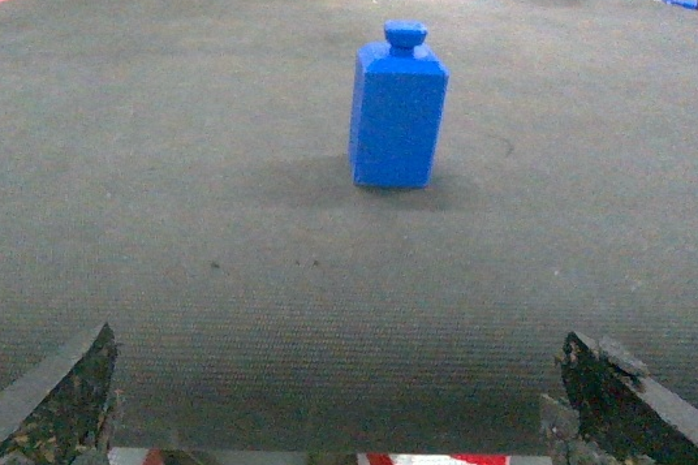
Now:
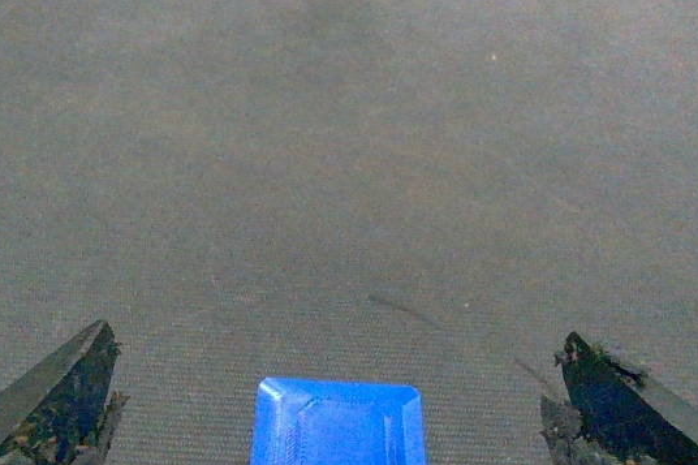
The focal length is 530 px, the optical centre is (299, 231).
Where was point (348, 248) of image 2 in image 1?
hidden
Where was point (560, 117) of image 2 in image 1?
[496, 70]
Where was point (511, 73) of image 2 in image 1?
[462, 57]
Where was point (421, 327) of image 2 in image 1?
hidden
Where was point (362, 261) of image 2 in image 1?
hidden
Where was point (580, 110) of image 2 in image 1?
[508, 68]
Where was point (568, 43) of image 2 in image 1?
[498, 50]
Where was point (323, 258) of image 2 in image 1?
hidden
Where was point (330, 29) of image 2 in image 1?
[341, 43]
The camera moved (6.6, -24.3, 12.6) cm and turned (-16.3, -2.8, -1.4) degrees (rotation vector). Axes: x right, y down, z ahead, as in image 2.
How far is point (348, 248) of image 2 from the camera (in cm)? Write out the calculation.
Same point in image 1: hidden, so can't triangulate
Estimated depth ≈ 27.4 cm
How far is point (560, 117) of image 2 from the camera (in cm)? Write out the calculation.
Same point in image 1: (496, 70)
Lens distortion: small
Corrected for the turn = (496, 70) rotated by (16.3, 2.8, 1.4) degrees = (564, -115)
Parallax in y = -115 - 117 = -232 px
Pixels from centre = -115 - 231 = -346 px
Depth = (focal length × move down - pixels from centre × move ahead) / parallax = (530 × (-24.3) - (-346) × 12.6) / (-232) = (-12879 - (-4359.6)) / (-232) = -8519.4 / (-232) = 36.7 cm
